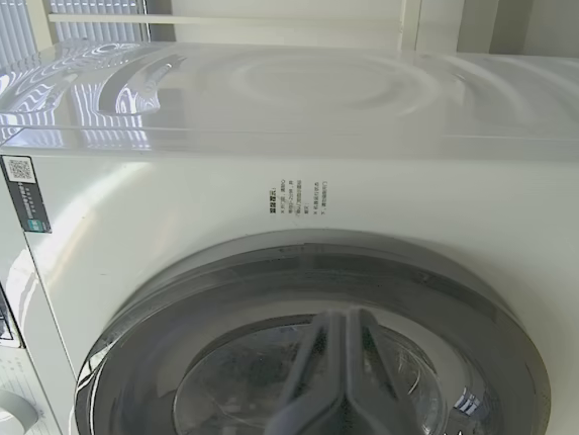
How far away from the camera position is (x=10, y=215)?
40.3 centimetres

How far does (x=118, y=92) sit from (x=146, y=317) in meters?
0.220

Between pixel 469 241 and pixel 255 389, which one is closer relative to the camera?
pixel 469 241

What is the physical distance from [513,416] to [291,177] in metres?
0.295

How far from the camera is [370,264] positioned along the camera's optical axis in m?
0.357

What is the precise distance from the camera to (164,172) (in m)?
0.370

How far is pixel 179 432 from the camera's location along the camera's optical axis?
1.664 feet

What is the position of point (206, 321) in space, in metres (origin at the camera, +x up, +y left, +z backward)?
(-0.085, 0.066, -0.404)

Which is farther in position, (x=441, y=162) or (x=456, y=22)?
(x=456, y=22)

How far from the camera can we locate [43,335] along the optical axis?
464mm

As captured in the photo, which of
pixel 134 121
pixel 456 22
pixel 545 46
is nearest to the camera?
pixel 134 121

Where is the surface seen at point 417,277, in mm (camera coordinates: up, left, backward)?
(-45, -97, -357)

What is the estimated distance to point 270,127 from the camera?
0.404 m

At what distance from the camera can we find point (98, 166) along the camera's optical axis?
37.1 cm

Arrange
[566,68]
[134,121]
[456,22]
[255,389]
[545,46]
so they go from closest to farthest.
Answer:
[134,121] < [255,389] < [566,68] < [545,46] < [456,22]

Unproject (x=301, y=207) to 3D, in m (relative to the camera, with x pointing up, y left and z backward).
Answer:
(0.007, -0.011, -0.376)

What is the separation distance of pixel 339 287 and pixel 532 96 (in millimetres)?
294

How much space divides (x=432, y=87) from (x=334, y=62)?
132 millimetres

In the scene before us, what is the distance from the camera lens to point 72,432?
0.534 meters

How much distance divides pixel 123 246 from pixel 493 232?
0.969ft

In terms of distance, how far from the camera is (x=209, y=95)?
1.540 ft

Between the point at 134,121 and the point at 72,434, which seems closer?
the point at 134,121

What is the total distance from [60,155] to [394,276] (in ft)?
0.856
